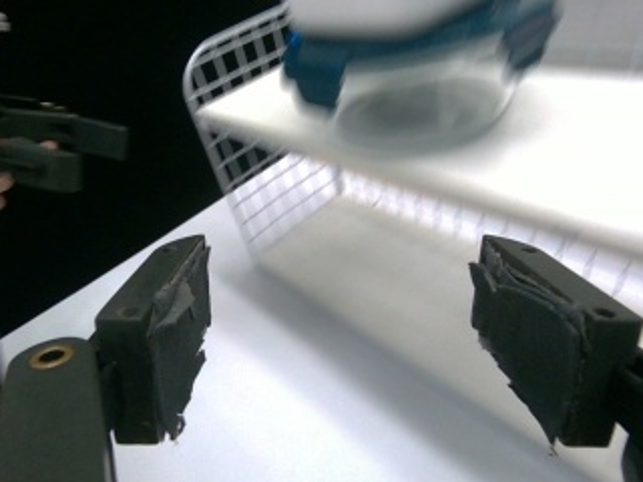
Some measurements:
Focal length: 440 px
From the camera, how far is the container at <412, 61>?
~8.8 in
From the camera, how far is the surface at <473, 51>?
~8.4 in
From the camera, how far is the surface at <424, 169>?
~10.0 in
